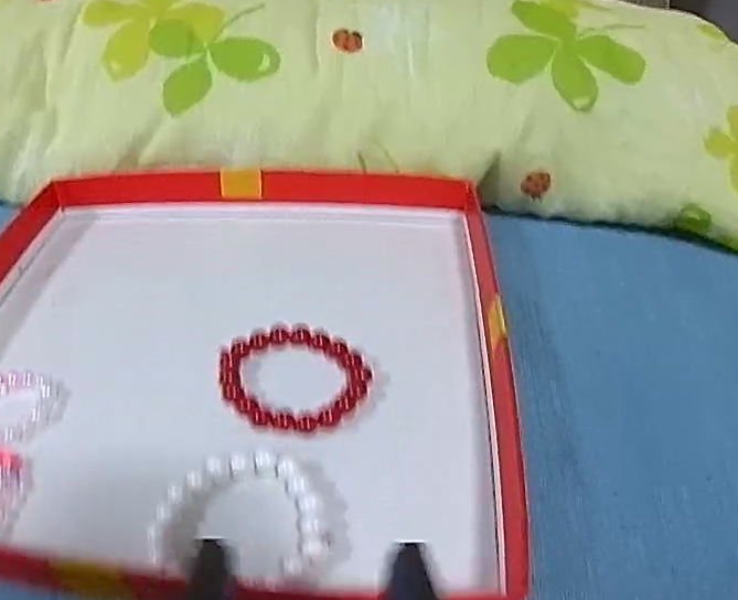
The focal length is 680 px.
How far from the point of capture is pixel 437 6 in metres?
0.417

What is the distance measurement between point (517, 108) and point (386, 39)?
93 mm

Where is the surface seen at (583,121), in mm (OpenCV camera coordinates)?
(130, -110, 389)

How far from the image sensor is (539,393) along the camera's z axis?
0.304 m

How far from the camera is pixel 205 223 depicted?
0.401 m

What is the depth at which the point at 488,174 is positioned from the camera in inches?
15.70

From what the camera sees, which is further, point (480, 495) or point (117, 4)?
point (117, 4)

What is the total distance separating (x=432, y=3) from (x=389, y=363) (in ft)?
0.835

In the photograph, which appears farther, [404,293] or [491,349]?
[404,293]

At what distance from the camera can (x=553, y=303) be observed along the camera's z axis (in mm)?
359

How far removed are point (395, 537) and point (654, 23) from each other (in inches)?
15.61

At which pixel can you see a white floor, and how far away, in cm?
[145,414], 27.5 cm

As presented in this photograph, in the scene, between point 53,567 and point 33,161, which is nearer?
point 53,567

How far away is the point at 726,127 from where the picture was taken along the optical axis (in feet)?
1.312

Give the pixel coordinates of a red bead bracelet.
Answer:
(298, 377)

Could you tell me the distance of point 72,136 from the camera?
40.8 cm

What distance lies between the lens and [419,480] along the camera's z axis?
255 millimetres

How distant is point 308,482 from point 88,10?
37.9 cm

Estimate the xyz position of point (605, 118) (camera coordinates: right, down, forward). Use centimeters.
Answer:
(14.5, -11.3, 39.0)
